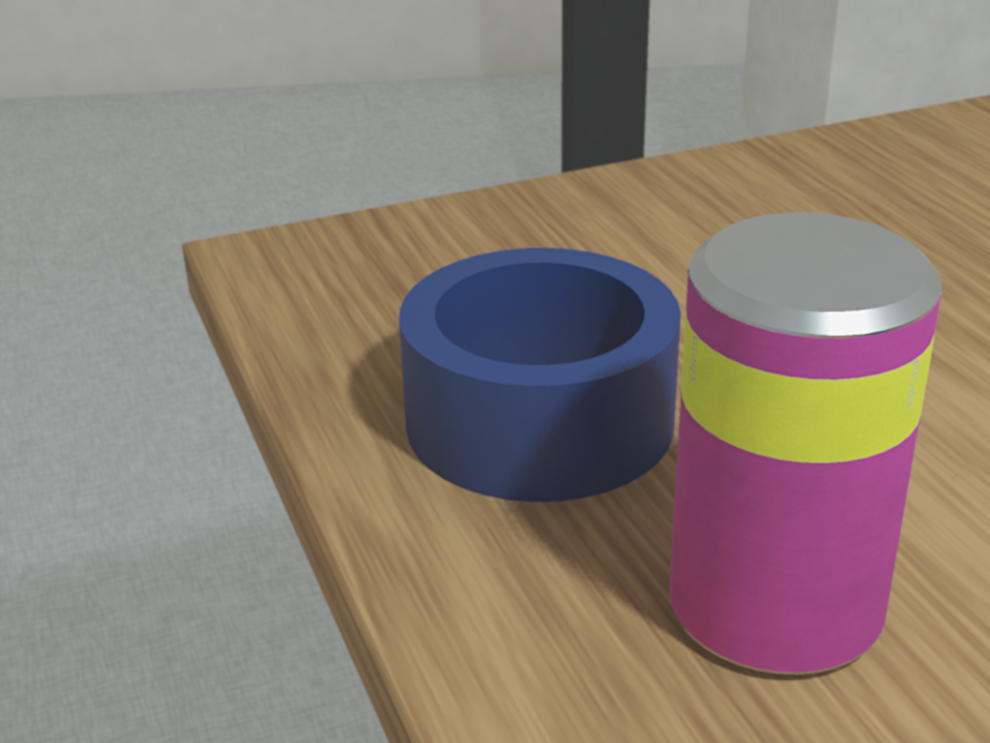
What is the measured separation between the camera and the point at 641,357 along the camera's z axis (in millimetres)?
465

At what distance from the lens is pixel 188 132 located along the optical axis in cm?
261.9

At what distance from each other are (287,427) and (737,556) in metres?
0.203

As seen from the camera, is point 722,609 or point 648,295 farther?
point 648,295

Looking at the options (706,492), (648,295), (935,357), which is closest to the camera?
(706,492)

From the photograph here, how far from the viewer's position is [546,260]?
0.527 metres

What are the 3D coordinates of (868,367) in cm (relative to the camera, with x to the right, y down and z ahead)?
(9.4, -0.1, 34.3)

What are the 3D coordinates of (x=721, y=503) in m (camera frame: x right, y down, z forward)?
(0.063, 0.036, 0.377)

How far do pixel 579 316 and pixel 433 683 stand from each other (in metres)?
0.181

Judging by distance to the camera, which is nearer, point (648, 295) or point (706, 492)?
point (706, 492)

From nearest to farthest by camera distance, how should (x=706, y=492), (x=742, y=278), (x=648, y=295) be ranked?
1. (x=742, y=278)
2. (x=706, y=492)
3. (x=648, y=295)

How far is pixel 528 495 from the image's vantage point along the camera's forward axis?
18.69 inches

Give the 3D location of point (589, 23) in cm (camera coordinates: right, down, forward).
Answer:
(12.4, -45.6, 179.4)

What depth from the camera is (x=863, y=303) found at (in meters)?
0.342

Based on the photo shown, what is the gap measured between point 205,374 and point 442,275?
1394mm

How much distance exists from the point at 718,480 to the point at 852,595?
5.3 cm

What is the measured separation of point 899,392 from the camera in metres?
0.353

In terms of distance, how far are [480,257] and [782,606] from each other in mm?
203

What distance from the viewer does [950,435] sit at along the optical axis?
50.5cm

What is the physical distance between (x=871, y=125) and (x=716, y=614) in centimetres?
44.8

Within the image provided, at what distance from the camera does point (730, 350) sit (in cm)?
35.2

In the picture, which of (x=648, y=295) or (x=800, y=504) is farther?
(x=648, y=295)

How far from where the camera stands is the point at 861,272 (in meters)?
0.356
